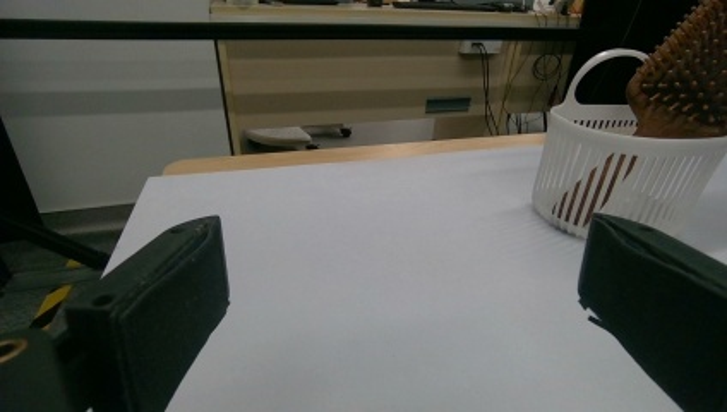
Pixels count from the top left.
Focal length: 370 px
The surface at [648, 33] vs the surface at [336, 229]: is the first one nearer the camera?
No.
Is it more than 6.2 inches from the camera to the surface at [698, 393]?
No.
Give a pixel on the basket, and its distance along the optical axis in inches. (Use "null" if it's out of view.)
[626, 184], 11.0 inches
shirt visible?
No.
